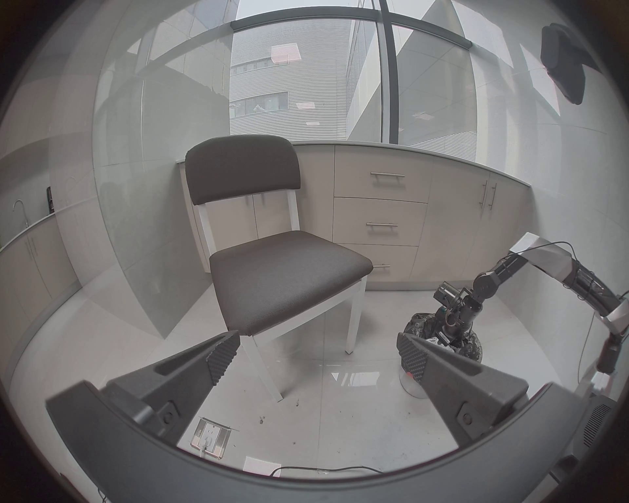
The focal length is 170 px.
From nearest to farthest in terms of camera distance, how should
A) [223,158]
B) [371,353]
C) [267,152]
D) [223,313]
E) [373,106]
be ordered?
[223,313]
[223,158]
[267,152]
[371,353]
[373,106]

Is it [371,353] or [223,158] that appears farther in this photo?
[371,353]

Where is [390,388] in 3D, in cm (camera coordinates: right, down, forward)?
(27.8, 50.2, 48.5)

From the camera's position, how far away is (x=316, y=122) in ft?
3.284

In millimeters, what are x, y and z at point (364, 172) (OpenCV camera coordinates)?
(211, -337, 660)

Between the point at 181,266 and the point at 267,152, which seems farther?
the point at 181,266

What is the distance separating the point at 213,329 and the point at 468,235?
1.432m

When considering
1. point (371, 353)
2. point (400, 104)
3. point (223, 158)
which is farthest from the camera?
point (400, 104)

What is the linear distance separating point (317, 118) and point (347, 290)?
1.166m

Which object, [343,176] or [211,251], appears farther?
[343,176]

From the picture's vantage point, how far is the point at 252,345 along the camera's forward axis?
0.299 metres

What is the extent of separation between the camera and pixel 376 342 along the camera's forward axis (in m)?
0.678

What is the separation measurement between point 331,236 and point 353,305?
0.385m

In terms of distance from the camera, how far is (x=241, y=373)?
1.770 ft

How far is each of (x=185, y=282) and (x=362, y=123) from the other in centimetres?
152.1

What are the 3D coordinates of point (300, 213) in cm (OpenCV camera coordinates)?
(-6.6, -18.0, 76.9)

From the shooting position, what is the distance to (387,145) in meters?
0.597

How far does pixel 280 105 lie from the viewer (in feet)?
3.130

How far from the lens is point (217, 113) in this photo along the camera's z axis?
849 mm

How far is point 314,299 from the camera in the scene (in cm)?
33.1

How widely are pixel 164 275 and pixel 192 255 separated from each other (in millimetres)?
224

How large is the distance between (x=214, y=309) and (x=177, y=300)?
0.209 m

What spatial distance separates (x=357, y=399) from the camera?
0.464 m
